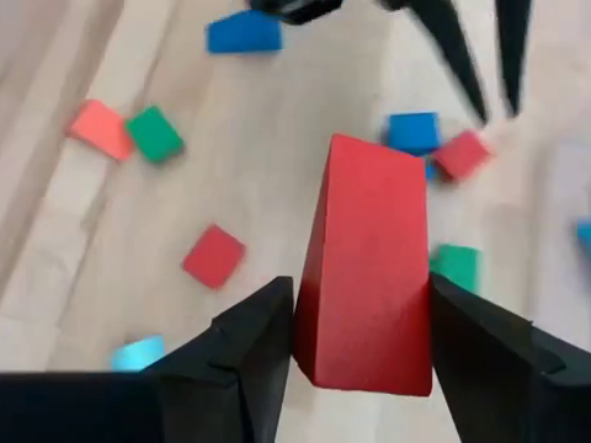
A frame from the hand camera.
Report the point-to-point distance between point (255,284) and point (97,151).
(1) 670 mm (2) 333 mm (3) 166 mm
3

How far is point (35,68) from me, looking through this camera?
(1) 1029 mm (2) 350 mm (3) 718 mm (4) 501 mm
2

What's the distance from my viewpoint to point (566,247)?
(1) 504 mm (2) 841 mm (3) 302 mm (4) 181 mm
3

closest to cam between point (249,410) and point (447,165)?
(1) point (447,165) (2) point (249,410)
2

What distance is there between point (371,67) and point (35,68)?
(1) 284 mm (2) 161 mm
1

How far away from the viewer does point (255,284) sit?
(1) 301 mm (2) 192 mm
1

